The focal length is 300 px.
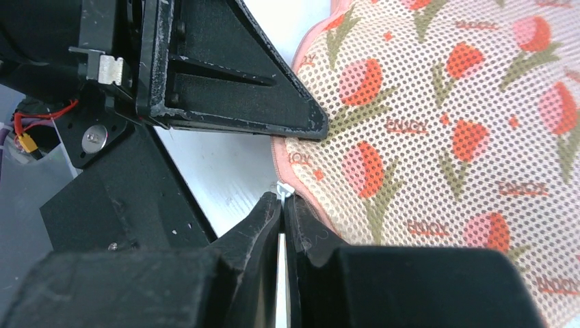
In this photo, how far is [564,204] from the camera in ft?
0.49

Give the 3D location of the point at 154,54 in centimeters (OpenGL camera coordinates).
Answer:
(-5.0, 4.1, -11.1)

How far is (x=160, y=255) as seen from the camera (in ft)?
0.11

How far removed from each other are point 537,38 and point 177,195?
10.53 inches

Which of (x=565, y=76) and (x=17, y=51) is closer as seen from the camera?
(x=17, y=51)

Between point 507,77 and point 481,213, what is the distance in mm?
76

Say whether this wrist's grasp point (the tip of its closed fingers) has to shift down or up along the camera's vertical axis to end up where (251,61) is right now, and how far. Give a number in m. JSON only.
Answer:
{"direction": "up", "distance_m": 0.065}

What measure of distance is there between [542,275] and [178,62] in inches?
7.83

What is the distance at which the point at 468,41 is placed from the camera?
161 mm

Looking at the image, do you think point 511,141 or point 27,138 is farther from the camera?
point 27,138

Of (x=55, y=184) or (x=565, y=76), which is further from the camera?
(x=55, y=184)

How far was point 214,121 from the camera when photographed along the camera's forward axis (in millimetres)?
129

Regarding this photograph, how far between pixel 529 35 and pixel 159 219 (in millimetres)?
284

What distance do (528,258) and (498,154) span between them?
0.05 metres

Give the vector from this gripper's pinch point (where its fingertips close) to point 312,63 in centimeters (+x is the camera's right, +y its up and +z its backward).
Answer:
(1.6, 7.2, -1.1)

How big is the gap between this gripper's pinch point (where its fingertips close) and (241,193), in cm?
9.6

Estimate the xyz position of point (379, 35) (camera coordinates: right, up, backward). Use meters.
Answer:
(0.051, 0.071, -0.164)

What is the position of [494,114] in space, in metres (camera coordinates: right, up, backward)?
(0.110, 0.026, -0.156)

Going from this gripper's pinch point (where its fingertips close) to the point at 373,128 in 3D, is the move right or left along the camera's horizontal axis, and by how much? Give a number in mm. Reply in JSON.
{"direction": "right", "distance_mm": 48}

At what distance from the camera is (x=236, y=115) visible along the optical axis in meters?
0.14

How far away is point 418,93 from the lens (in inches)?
6.18

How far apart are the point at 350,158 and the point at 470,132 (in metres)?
0.07

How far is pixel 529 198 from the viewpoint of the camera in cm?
15.0

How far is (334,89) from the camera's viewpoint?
0.16 m

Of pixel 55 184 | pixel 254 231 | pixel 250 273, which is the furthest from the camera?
pixel 55 184

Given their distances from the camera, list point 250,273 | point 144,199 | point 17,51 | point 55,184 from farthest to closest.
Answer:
point 55,184 → point 144,199 → point 17,51 → point 250,273

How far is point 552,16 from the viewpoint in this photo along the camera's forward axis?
16.7 centimetres
